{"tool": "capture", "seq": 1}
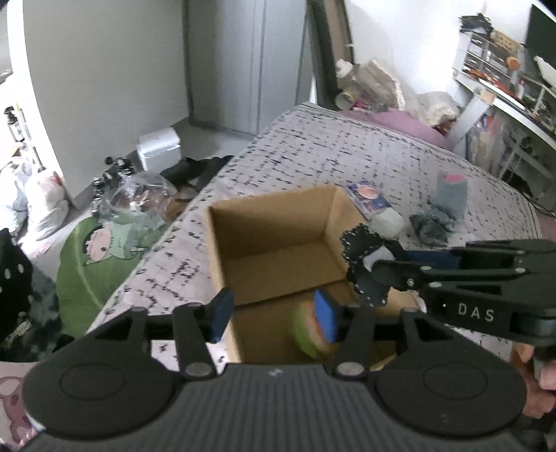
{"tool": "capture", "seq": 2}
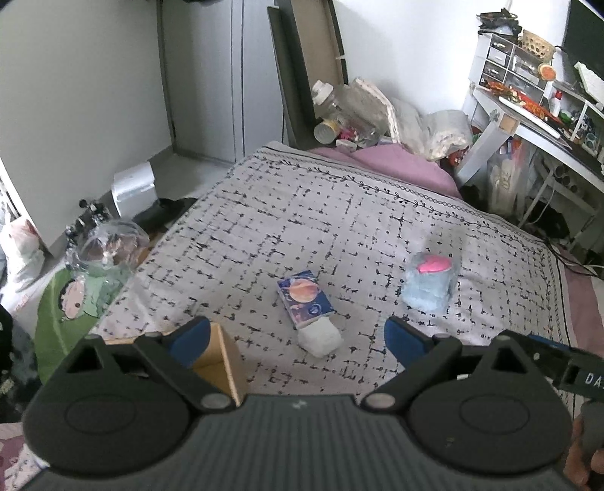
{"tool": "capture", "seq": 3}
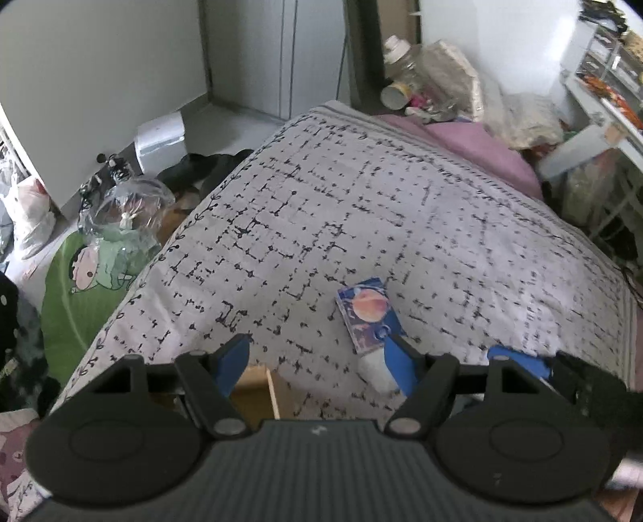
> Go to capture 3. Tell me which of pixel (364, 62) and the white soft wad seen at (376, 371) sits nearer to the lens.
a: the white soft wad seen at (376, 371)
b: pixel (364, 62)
a
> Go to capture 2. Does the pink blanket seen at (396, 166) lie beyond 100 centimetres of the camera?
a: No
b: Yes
a
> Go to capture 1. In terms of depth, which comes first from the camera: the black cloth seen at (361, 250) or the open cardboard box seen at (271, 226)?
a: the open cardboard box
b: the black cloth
b
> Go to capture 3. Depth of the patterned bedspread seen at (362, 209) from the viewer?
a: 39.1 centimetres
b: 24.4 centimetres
a
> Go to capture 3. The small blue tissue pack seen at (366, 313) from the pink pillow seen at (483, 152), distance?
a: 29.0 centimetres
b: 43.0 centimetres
b
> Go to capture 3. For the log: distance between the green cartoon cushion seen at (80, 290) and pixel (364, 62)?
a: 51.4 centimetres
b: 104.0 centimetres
b
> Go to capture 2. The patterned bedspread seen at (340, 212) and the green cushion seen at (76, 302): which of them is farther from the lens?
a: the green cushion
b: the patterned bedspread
a
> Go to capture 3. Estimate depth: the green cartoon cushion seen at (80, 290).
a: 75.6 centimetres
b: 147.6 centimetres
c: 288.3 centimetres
a
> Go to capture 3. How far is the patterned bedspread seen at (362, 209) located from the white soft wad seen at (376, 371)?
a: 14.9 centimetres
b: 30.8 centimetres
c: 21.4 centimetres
c
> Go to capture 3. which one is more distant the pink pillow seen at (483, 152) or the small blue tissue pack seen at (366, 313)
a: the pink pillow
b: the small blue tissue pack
a
